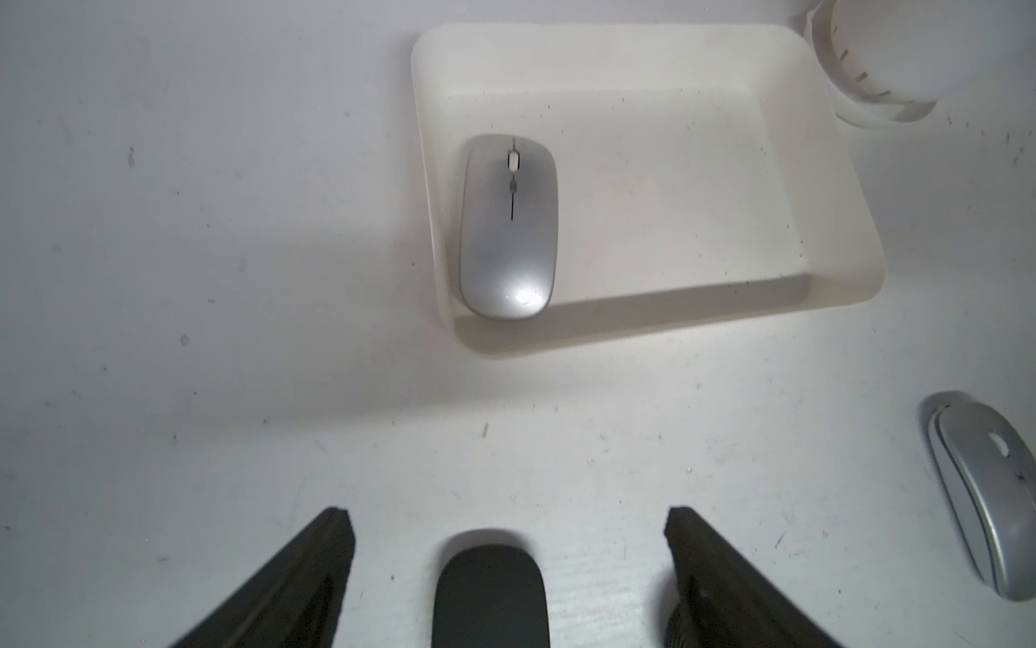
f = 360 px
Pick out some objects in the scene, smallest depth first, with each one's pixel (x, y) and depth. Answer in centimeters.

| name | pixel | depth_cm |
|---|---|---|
| silver computer mouse | [509, 228] | 20.8 |
| white plastic tray | [707, 173] | 26.5 |

